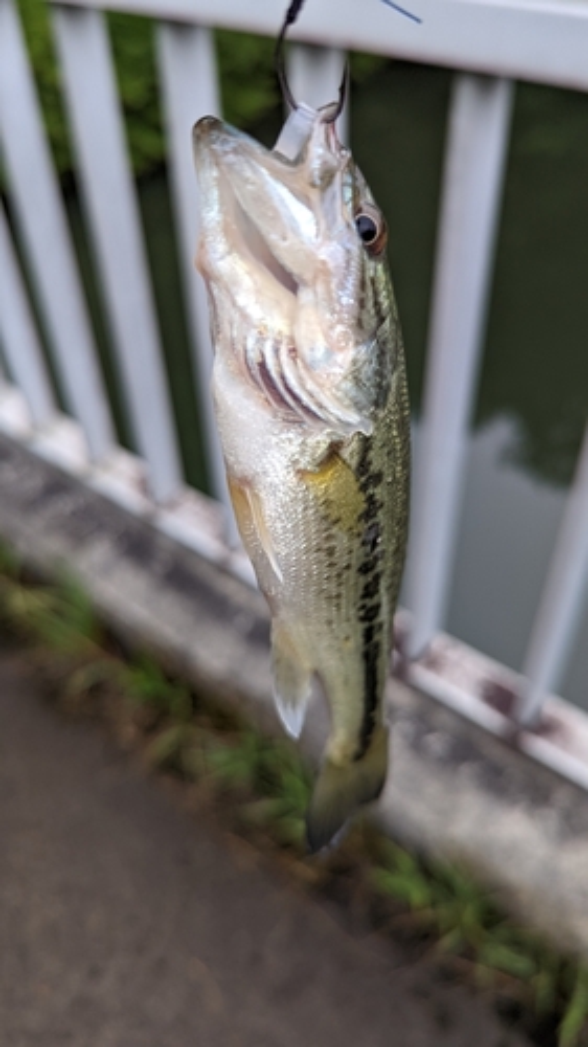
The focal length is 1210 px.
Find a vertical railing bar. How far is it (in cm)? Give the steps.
Position in the image: (455, 338)
Opposite edges: (417, 652), (484, 78)
Apparent size = √((484 - 417)² + (652 - 78)²) = 578 px
True size ≈ 70.0 cm
Distance = focal length × true size / apparent size = 1210 × 70.0 / 578 = 146.5 cm
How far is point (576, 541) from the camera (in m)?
1.549
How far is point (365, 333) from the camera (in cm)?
93.0
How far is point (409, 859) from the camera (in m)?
1.864
